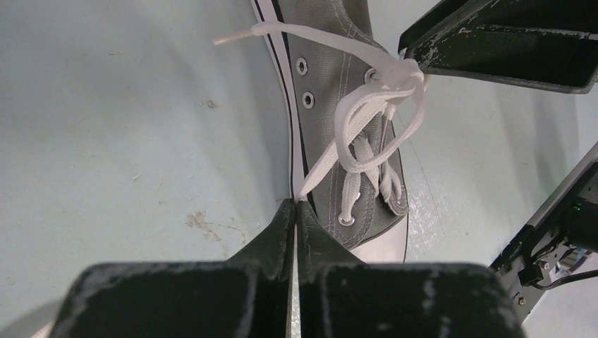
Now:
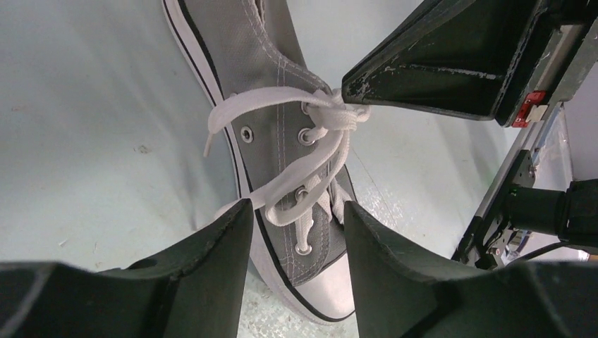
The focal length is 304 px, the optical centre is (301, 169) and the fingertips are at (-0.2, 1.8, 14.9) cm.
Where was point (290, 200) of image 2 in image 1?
[340, 170]
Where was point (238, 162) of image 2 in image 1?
[295, 128]
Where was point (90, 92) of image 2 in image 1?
[172, 45]
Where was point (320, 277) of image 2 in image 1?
[358, 249]
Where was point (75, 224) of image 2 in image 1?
[147, 164]
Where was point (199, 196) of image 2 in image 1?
[253, 155]
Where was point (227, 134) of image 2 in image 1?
[288, 100]
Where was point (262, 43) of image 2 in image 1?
[336, 9]
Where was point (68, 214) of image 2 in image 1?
[142, 153]
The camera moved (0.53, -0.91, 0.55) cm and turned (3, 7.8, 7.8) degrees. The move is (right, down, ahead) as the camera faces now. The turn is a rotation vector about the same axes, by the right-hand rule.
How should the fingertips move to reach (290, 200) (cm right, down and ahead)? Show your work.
Match in image 1: (340, 170)
Lens distortion: small
Corrected for the turn = (340, 170) rotated by (-3, -7.8, -7.8) degrees = (299, 183)
Disparity in y = 183 - 200 = -17 px
Pixels from centre = 183 - 169 = 14 px
Depth = (focal length * move down - pixels from centre * move ahead) / disparity = (304 * (-0.91) - 14 * 0.55) / (-17) = (-276.64 - 7.7) / (-17) = -284.34 / (-17) = 16.7 cm
Right of the camera = (x - centre x) * depth / focal length = (290 - 301) * 16.7 / 304 = -0.6 cm
Down from the camera = (y - centre y) * depth / focal length = (200 - 169) * 16.7 / 304 = 1.7 cm
Offset = (right, down, depth) - fingertips = (-0.6, 1.7, 16.7) - (-0.2, 1.8, 14.9) = (-0.4, -0.1, 1.8) cm
Would the fingertips close on that exact spot? maybe
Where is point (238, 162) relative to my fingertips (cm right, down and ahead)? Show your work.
Match in image 1: (295, 128)
Lens distortion: small
Corrected for the turn = (295, 128) rotated by (-3, -7.8, -7.8) degrees = (249, 148)
Disparity in y = 148 - 162 = -14 px
Pixels from centre = 148 - 169 = -21 px
Depth = (focal length * move down - pixels from centre * move ahead) / disparity = (304 * (-0.91) - (-21) * 0.55) / (-14) = (-276.64 - (-11.55)) / (-14) = -265.09 / (-14) = 18.9 cm
Right of the camera = (x - centre x) * depth / focal length = (238 - 301) * 18.9 / 304 = -3.9 cm
Down from the camera = (y - centre y) * depth / focal length = (162 - 169) * 18.9 / 304 = -0.4 cm
Offset = (right, down, depth) - fingertips = (-3.9, -0.4, 18.9) - (-0.2, 1.8, 14.9) = (-3.7, -2.2, 4.0) cm
Would the fingertips close on that exact spot? no
